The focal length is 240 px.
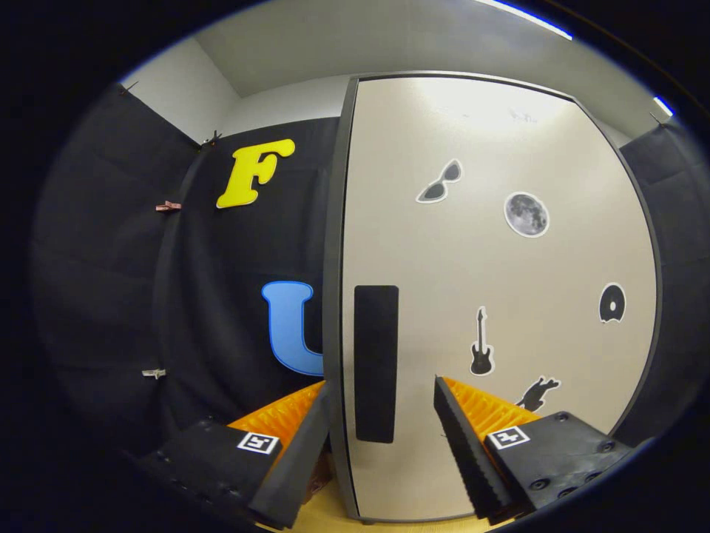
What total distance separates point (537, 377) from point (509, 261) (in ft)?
0.39

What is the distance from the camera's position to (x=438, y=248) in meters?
0.18

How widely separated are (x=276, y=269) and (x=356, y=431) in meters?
0.59

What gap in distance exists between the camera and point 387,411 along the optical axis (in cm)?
15.5

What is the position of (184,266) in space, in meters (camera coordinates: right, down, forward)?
(-0.634, -0.003, 0.712)

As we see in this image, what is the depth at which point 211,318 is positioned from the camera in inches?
26.62

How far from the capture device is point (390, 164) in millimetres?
199

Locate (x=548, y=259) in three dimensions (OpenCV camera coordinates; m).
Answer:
(0.162, -0.008, 0.151)

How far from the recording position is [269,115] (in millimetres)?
886

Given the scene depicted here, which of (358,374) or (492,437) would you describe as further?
(358,374)

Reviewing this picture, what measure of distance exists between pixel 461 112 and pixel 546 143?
106 mm

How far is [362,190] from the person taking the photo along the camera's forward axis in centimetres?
19.8

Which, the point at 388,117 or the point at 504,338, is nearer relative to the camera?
the point at 504,338

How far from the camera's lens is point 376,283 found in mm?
180

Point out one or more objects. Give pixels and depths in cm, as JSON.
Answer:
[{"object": "handle", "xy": [376, 363], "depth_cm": 16.6}, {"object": "door", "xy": [495, 297], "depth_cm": 15.9}]

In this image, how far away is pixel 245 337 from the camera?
0.66m

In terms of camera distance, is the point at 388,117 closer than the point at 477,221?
No

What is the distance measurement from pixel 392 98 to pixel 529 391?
383 millimetres
